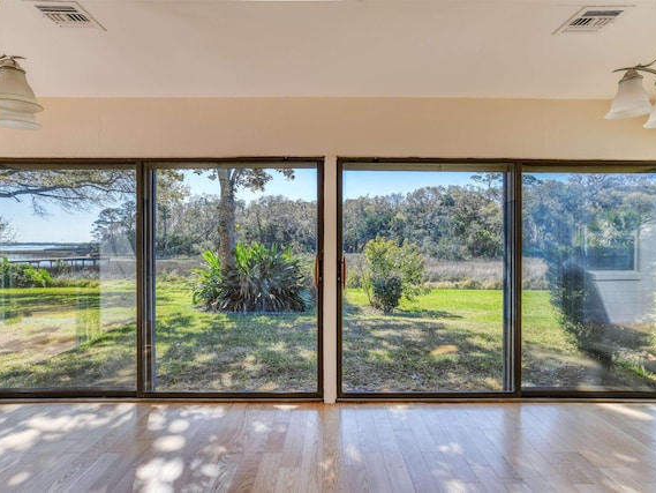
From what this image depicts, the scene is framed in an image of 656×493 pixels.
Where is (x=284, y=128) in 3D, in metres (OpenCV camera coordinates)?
(-0.39, -1.04, 3.46)

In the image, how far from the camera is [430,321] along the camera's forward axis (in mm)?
3629

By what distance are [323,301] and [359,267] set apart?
453mm

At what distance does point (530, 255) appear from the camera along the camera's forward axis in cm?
358

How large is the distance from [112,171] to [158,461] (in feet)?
8.08

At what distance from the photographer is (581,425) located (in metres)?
3.05

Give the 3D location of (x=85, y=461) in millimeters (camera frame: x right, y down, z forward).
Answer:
(-1561, 1383, 2536)

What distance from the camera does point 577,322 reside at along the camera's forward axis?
3602mm

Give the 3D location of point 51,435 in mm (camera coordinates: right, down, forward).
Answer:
(-2018, 1379, 2869)

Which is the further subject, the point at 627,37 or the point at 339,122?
the point at 339,122

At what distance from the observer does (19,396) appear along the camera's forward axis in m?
3.51

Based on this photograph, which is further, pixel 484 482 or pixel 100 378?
pixel 100 378

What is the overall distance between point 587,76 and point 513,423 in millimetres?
2763

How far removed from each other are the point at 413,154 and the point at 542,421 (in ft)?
7.96

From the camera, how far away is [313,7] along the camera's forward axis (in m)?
2.21

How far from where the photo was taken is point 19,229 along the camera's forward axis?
3.58 m

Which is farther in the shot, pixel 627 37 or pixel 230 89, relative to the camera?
pixel 230 89

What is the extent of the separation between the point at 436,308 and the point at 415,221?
834 millimetres

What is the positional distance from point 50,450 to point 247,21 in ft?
10.1

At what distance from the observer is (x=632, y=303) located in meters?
3.60

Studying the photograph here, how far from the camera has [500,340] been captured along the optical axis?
3.60m
